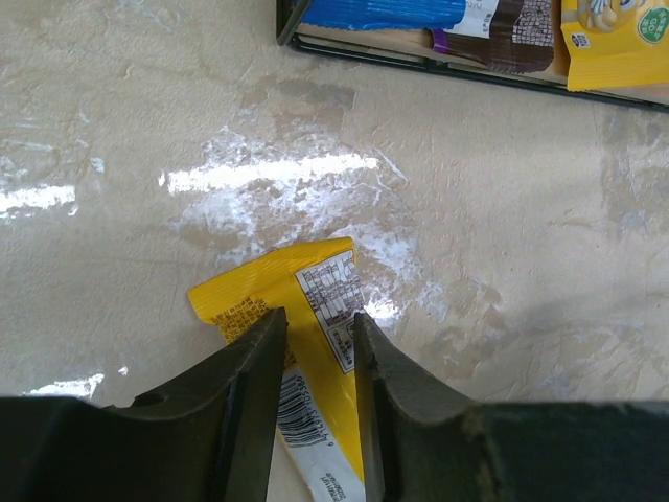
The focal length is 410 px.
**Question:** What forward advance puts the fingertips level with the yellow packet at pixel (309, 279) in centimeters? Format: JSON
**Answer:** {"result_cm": 1.6}

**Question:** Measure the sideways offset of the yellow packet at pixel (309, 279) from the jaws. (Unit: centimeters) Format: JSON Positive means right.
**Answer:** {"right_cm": -0.4}

